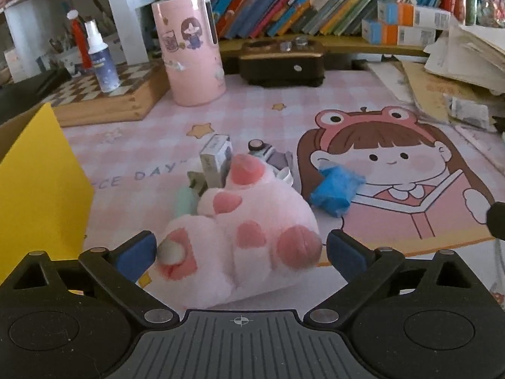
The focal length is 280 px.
### In a left-right flipped copy of this picture, which side would the blue crumpled packet at <336, 190> be on relative to the pink plush paw at <241, 237>, right or left?
Left.

### Because of the chessboard box at <105, 93>, which side of the frame is the safe lane, right or left?
Right.

### Does `assert z(the pink cylinder at <190, 50>) >= z(the pink plush paw at <241, 237>)` pass, with z the distance along the camera's optical axis?
Yes.

### Going to the blue crumpled packet at <336, 190> after the pink cylinder at <190, 50>, would the gripper head right or left?
Right.

